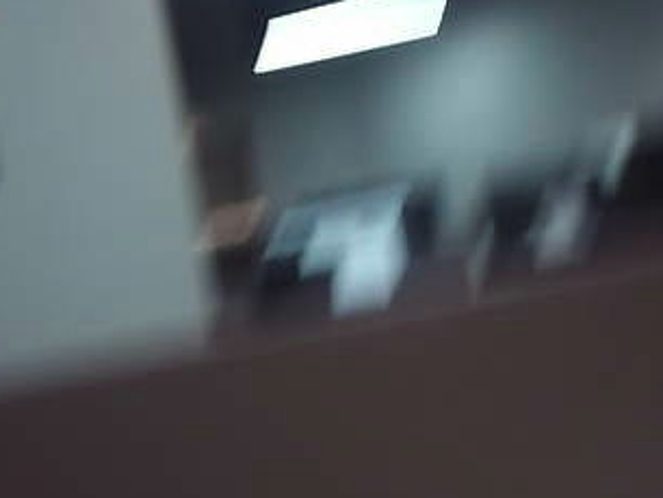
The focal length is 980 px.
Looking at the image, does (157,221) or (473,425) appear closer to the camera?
(473,425)

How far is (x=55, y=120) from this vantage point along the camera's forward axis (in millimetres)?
1857

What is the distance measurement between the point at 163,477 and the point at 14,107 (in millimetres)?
1360

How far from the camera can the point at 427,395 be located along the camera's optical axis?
57.4 cm

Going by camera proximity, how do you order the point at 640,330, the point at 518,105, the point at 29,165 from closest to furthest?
the point at 640,330
the point at 29,165
the point at 518,105

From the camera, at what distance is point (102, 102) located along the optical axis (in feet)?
6.22

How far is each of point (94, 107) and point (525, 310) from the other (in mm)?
1469

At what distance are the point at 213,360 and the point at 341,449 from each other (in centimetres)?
9.4

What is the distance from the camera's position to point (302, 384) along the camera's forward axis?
0.59m

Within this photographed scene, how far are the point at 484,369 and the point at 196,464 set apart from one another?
0.607 feet

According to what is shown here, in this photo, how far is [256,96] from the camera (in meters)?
3.47

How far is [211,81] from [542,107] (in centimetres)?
114.9

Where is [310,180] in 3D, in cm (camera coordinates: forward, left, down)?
(340.5, 7.0, -23.5)

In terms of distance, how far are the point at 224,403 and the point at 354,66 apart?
2.87 m

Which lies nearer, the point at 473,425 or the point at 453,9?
the point at 473,425

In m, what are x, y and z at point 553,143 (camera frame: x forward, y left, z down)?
(3.154, -0.719, -0.341)

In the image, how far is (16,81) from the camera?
1.83 m

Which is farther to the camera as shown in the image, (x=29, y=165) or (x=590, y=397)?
(x=29, y=165)

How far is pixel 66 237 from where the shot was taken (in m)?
1.85

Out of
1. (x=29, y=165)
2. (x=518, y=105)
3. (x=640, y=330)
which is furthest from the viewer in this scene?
(x=518, y=105)

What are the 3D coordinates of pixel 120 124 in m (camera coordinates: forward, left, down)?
(1.907, 0.398, -0.236)

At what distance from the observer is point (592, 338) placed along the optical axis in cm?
55.6

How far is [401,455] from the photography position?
57.9 cm
